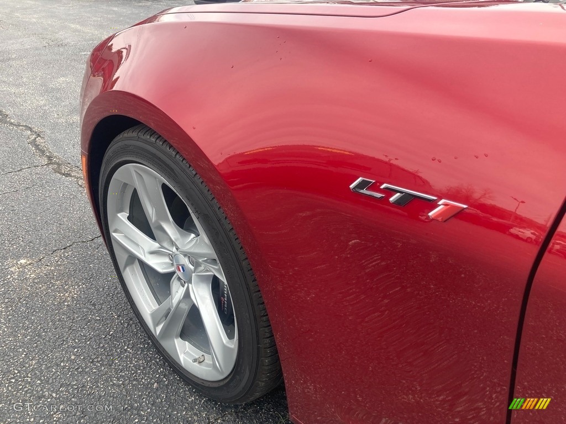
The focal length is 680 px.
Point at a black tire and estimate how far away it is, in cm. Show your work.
Position in the image: (230, 256)
Edges: (135, 127), (263, 394)
Span in pixels = √((263 − 135)² + (394 − 127)²) = 296 px
Real span ≈ 59.5 cm
Distance = focal length × real span / span in pixels = 680 × 59.5 / 296 = 136.7 cm
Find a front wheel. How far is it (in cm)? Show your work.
Position in the image: (185, 270)
Edges: (119, 134), (249, 399)
Span in pixels = √((249 − 119)² + (399 − 134)²) = 295 px
Real span ≈ 66.1 cm
Distance = focal length × real span / span in pixels = 680 × 66.1 / 295 = 152.4 cm
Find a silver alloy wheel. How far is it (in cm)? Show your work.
Position in the image: (171, 272)
Edges: (124, 165), (220, 379)
Span in pixels = √((220 − 124)² + (379 − 165)²) = 235 px
Real span ≈ 54.7 cm
Distance = focal length × real span / span in pixels = 680 × 54.7 / 235 = 158.3 cm
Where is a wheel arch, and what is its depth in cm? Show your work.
Position in the image: (183, 144)
Edges: (90, 104), (270, 277)
Span in pixels = √((270 − 90)² + (277 − 104)²) = 250 px
Real span ≈ 50.7 cm
Distance = focal length × real span / span in pixels = 680 × 50.7 / 250 = 137.9 cm
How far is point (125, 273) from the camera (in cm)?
172.6
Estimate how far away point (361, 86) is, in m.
1.089
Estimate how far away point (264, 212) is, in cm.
119.3
